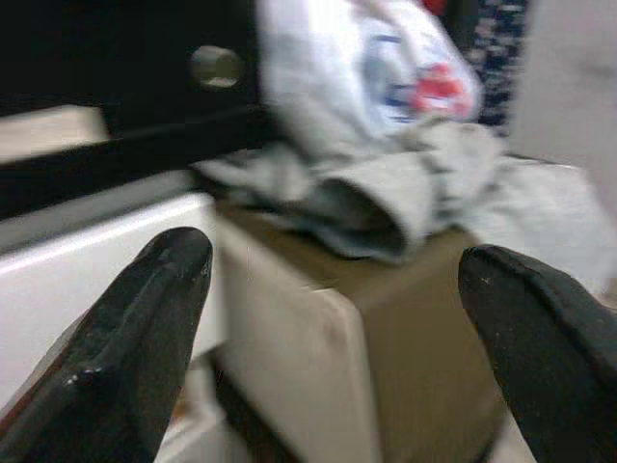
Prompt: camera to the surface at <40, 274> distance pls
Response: The distance between the lens and the surface at <40, 274> is 26.2 centimetres.

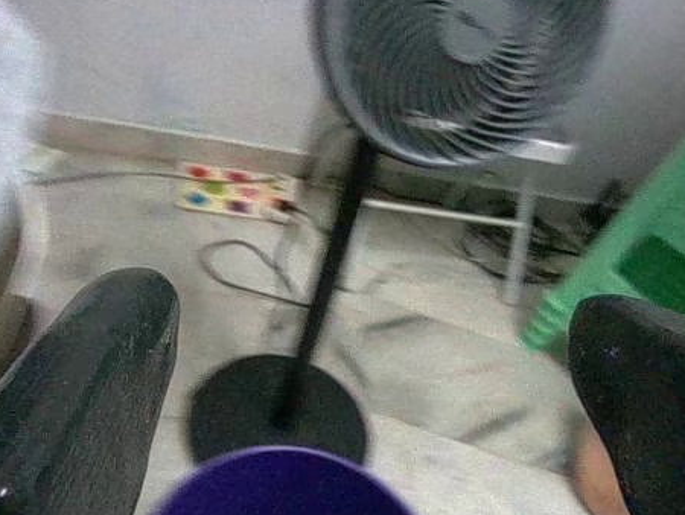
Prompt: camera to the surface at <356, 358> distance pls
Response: The distance between the lens and the surface at <356, 358> is 112.5 centimetres.

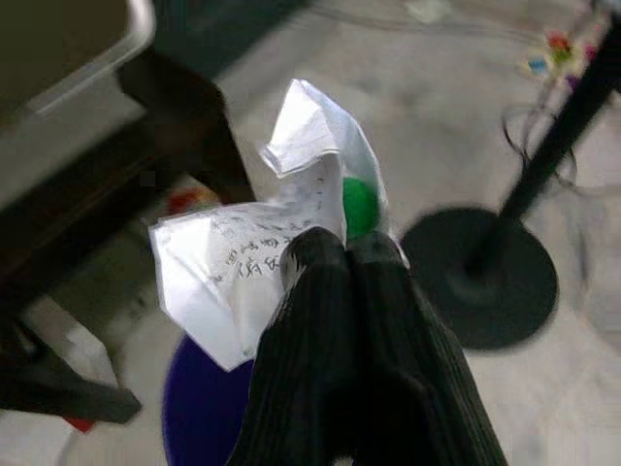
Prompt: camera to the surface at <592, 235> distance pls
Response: The distance between the lens and the surface at <592, 235> is 74.6 centimetres.

